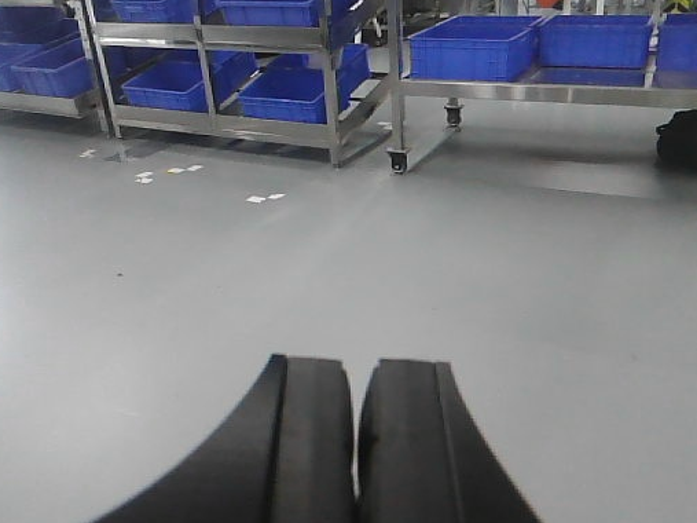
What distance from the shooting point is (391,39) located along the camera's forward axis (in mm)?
2525

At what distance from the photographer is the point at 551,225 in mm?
2221

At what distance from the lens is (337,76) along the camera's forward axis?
9.518ft

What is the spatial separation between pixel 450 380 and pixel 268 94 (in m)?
3.09

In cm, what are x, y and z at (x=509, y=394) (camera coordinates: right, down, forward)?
(34.8, 28.7, 147.9)

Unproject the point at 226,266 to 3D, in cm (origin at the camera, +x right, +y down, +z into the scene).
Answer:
(-37.8, 1.4, 208.3)

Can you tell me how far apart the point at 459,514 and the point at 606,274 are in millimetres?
1961

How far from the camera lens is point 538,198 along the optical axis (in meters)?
2.41

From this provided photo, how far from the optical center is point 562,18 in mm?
2726

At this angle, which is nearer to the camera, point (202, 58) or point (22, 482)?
point (22, 482)

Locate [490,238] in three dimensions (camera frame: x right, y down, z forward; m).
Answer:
(0.447, -0.072, 2.152)

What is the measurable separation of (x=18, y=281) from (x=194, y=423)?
96.9 cm

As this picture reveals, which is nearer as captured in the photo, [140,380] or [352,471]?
[352,471]

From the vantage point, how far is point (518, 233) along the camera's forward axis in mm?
2182

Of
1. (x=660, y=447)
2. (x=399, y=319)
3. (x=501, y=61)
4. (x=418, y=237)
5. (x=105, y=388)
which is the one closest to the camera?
(x=660, y=447)

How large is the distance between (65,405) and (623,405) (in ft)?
3.99

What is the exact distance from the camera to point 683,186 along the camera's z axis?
243.7 cm

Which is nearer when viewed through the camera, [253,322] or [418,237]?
[253,322]

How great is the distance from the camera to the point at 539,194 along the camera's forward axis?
2451mm

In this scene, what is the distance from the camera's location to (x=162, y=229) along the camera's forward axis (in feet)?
7.74

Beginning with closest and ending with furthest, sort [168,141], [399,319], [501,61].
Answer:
[399,319] → [501,61] → [168,141]

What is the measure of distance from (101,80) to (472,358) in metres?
2.45

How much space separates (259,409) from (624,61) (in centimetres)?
279.7
